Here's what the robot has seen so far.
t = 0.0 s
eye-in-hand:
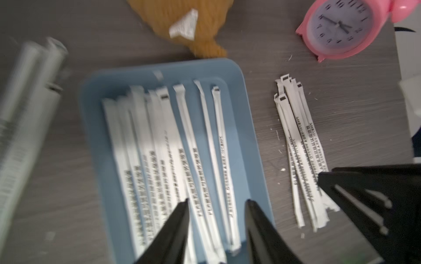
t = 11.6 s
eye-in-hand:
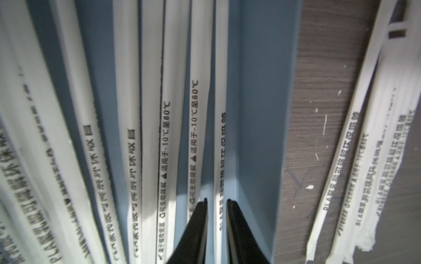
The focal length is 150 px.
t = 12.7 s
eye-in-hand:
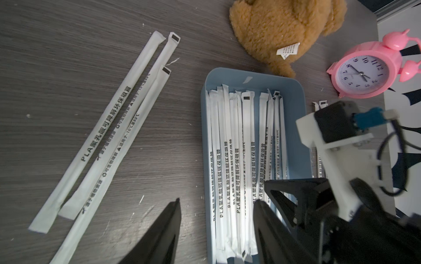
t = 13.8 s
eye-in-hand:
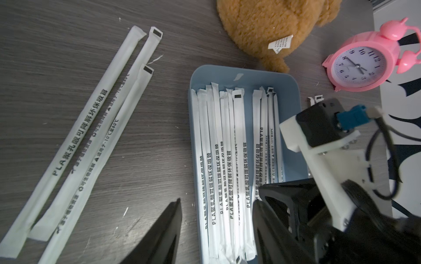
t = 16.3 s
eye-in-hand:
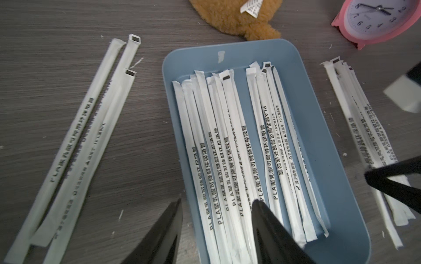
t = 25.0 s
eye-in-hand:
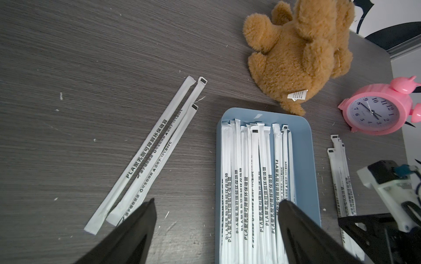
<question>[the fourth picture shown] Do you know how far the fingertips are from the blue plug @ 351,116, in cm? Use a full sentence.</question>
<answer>The distance separating the blue plug @ 351,116 from the fingertips is 12.2cm.</answer>
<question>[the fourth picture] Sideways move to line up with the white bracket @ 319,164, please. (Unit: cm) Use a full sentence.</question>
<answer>The lateral offset of the white bracket @ 319,164 from the gripper fingertips is 8.9cm to the right.</answer>
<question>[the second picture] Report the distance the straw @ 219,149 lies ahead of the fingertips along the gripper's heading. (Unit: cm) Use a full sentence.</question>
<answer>The approach depth from the fingertips to the straw @ 219,149 is about 2.0cm.</answer>
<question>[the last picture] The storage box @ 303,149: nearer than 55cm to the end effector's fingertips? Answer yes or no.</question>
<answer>Yes</answer>
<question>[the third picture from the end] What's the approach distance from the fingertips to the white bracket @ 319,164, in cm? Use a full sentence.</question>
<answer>In the gripper's forward direction, the gap from the tips to the white bracket @ 319,164 measures 3.5cm.</answer>
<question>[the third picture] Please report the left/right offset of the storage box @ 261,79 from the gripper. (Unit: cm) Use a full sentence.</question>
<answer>Centering the tool tip on the storage box @ 261,79 calls for a sideways translation of 7.6cm to the right.</answer>
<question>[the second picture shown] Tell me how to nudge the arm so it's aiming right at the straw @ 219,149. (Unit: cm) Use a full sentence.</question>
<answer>To point right at the straw @ 219,149, I need to shift 0.4cm to the right and 3.1cm up.</answer>
